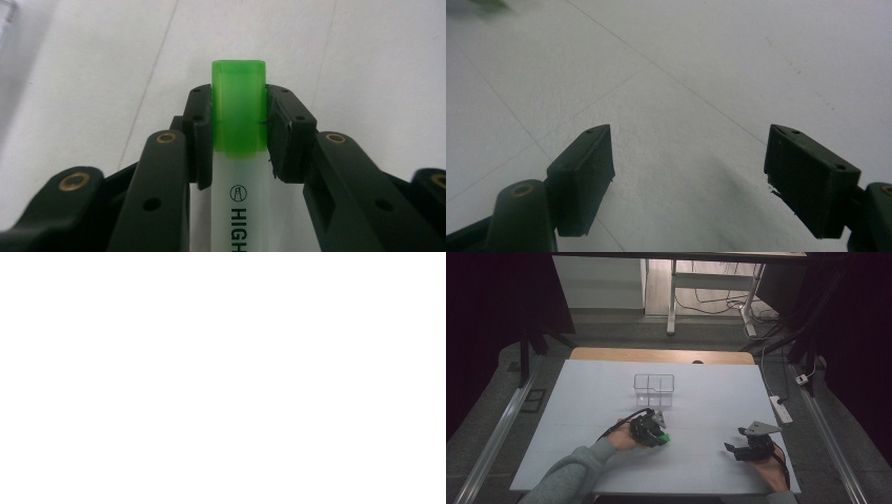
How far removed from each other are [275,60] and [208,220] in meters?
0.097

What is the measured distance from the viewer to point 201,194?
121 mm

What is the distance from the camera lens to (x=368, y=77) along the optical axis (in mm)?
132

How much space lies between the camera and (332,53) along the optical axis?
0.437 feet

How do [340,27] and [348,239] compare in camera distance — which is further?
[340,27]

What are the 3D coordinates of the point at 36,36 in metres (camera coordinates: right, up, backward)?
(-0.110, 0.053, -0.133)

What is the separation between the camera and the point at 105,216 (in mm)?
63

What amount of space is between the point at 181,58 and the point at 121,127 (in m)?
0.051

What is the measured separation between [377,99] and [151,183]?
0.132 m

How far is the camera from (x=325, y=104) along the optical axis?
128 mm

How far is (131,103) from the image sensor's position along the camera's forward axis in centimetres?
12.6

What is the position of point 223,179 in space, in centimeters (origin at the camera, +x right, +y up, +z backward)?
(0.1, -2.5, -10.2)

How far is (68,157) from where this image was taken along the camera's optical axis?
12.3 centimetres

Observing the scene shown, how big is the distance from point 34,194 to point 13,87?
0.061 metres

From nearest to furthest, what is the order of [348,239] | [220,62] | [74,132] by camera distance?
1. [348,239]
2. [220,62]
3. [74,132]

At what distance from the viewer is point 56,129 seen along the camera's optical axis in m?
0.125

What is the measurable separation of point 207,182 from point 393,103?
118 mm

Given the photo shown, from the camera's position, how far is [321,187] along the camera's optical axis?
0.078m

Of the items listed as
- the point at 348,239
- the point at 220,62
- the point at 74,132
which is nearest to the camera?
the point at 348,239

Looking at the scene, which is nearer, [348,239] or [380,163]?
[348,239]

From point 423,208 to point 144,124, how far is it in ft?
0.385

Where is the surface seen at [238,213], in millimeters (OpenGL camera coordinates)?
(7, -39, -101)
